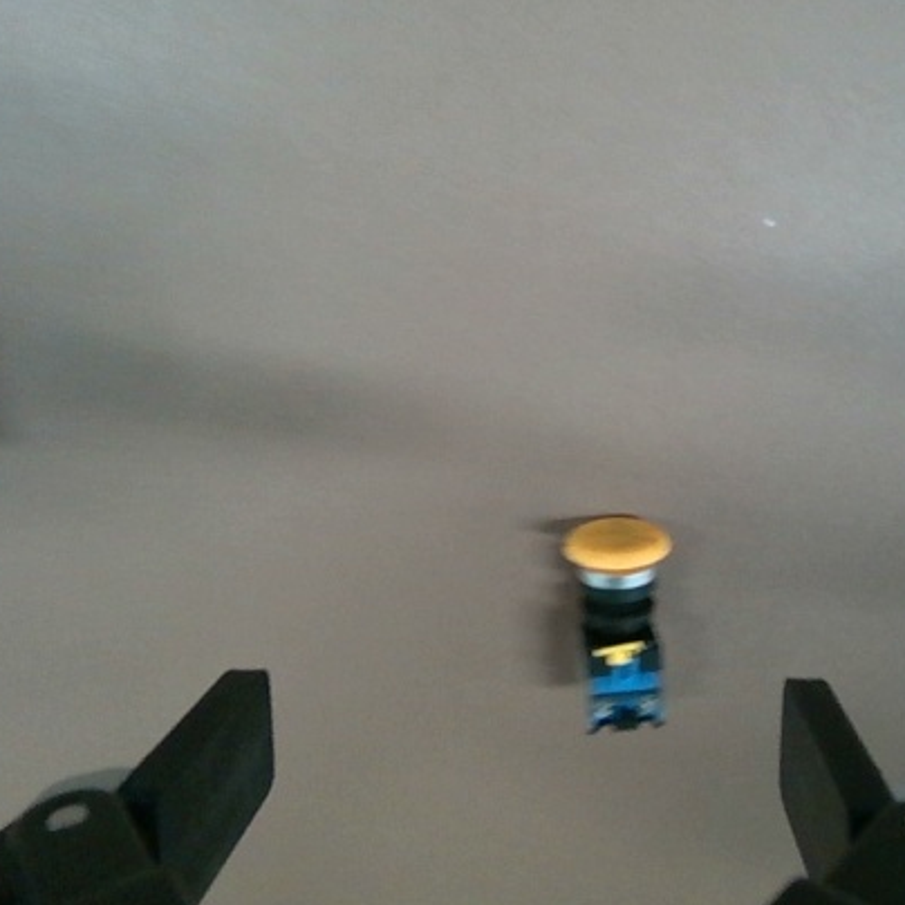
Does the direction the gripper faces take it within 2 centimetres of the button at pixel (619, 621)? no
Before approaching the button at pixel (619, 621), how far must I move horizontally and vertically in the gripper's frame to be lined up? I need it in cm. 2.4 right / 3.4 down
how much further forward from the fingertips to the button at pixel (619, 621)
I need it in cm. 15.6
